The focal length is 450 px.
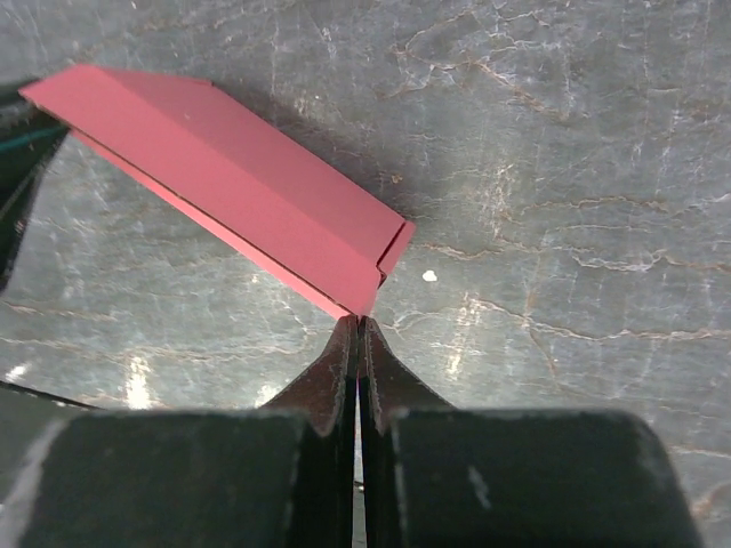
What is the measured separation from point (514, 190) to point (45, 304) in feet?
0.962

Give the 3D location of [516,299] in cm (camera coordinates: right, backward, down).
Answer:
(8.0, -23.3, 1.3)

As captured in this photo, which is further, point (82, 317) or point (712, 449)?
point (82, 317)

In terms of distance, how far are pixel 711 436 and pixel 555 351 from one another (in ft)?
0.322

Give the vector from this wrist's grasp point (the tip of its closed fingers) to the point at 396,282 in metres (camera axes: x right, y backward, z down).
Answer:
(0.020, -0.091, -0.014)

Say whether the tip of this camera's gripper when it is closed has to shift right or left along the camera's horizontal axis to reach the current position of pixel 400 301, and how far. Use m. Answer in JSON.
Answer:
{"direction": "right", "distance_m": 0.022}

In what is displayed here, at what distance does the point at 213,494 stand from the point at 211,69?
9.12 inches

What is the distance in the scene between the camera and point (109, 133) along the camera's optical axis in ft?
0.470

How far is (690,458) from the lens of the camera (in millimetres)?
247

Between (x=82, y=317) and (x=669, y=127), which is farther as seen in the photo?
(x=82, y=317)

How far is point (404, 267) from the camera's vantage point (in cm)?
23.7

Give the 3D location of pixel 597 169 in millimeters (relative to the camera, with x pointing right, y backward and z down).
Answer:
(109, -206, -49)

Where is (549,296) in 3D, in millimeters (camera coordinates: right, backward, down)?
(96, -230, 11)

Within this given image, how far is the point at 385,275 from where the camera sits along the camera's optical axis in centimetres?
15.6

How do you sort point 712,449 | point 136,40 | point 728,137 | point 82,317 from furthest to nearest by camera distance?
point 82,317, point 712,449, point 136,40, point 728,137

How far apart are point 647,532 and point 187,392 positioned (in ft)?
0.980

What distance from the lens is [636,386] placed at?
0.781ft

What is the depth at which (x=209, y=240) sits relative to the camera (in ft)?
0.823

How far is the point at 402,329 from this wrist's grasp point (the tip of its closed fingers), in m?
0.104

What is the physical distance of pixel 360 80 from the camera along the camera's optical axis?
0.689 ft

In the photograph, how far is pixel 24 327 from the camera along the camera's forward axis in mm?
295

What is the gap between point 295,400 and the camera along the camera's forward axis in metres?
0.083

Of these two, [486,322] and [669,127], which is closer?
[669,127]

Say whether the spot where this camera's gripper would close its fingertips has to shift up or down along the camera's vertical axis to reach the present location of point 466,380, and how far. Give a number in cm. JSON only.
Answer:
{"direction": "down", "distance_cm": 4.2}

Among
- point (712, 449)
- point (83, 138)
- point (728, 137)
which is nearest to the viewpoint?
point (83, 138)

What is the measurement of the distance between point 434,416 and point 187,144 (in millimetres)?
145

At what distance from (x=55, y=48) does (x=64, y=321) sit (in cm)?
16.2
